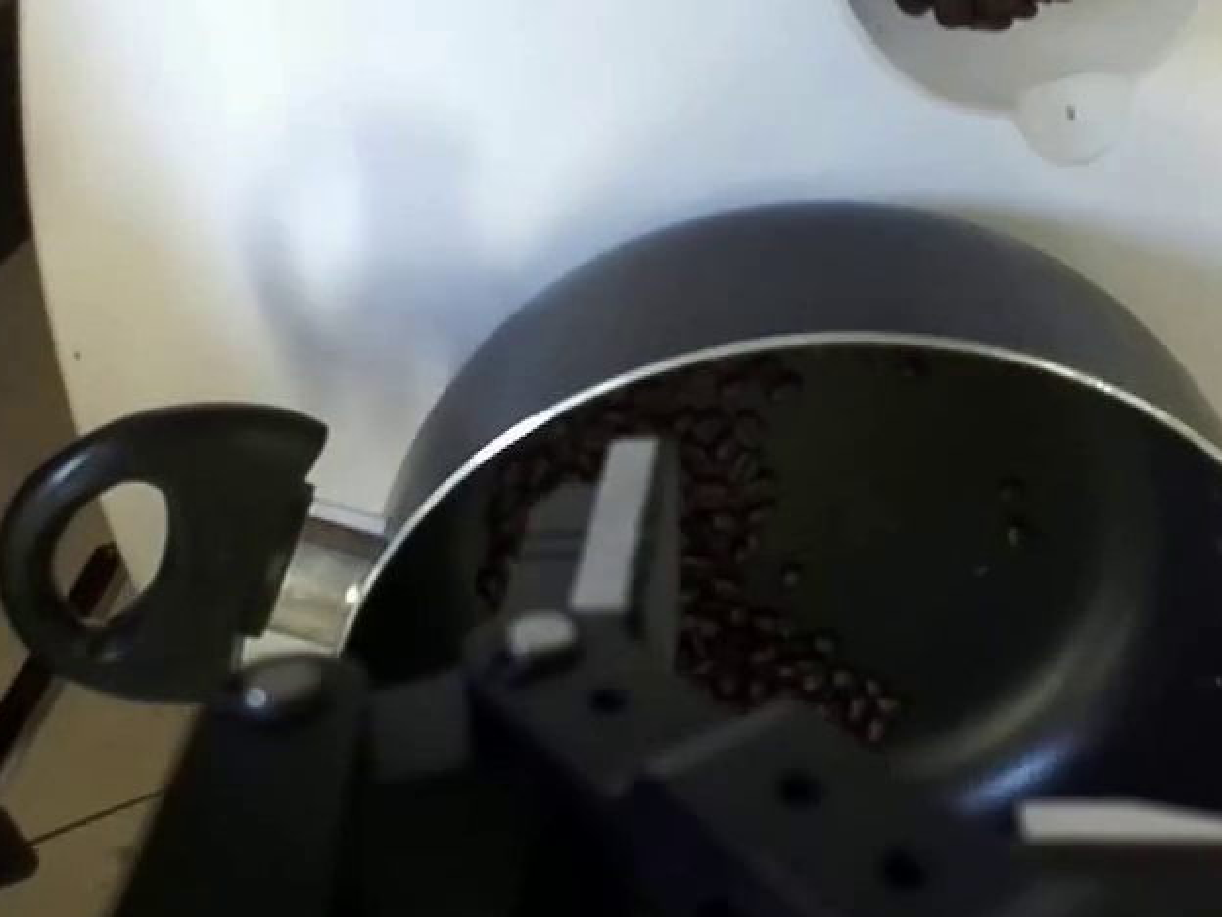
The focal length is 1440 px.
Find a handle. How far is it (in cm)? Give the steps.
Location: (220, 453)
Endpoints: (22, 487), (278, 581)
Apparent span = √((278 − 22)² + (581 − 487)²) = 273 px
Physical span ≈ 5.5 cm
Distance from the camera = focal length × physical span / apparent span = 1440 × 5.5 / 273 = 29.0 cm
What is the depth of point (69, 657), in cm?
31.3
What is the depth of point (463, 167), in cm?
38.2
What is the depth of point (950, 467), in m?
0.451
